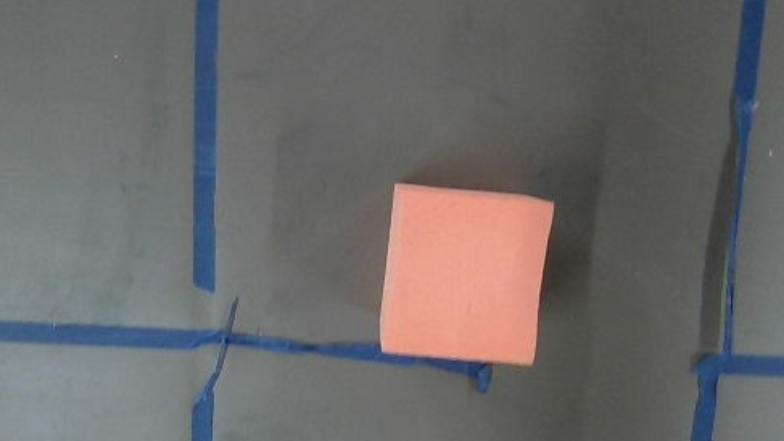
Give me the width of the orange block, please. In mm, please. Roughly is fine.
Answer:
58 mm
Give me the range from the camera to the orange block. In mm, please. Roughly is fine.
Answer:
282 mm
